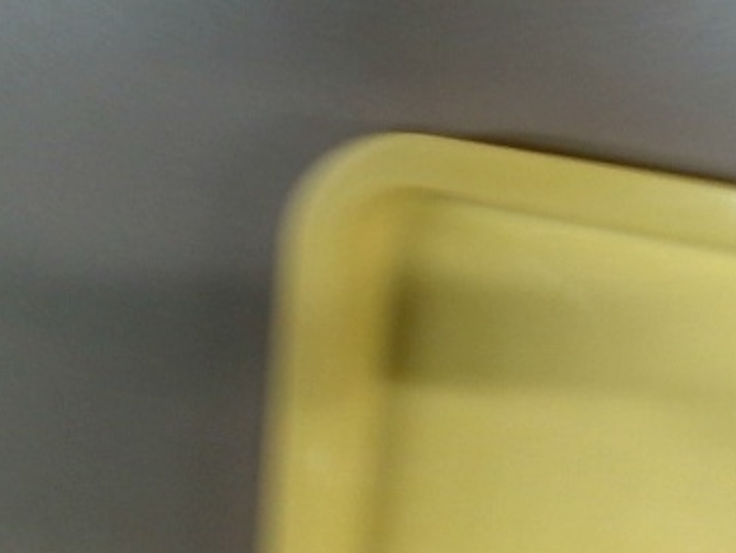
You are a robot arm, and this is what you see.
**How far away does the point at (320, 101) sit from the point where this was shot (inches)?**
It's roughly 9.9 inches from the lens.

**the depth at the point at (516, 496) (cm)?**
That's 27.7 centimeters.

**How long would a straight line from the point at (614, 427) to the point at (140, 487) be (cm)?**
My estimate is 17.9 centimeters.

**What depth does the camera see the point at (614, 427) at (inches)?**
It's 10.2 inches away.

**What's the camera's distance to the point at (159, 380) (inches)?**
Approximately 11.9 inches.

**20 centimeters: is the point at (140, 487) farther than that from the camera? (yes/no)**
Yes.

